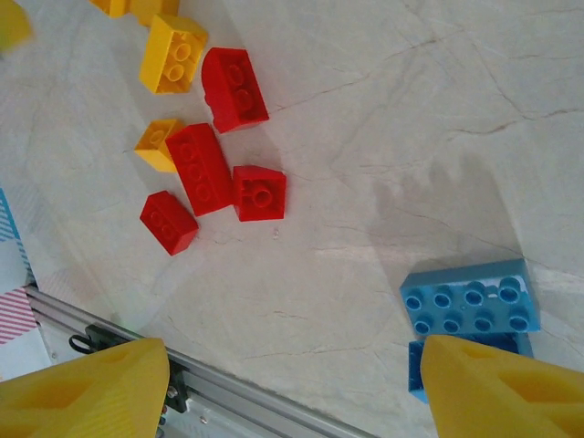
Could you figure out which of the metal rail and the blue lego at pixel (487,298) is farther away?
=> The metal rail
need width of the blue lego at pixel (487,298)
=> 3.5cm
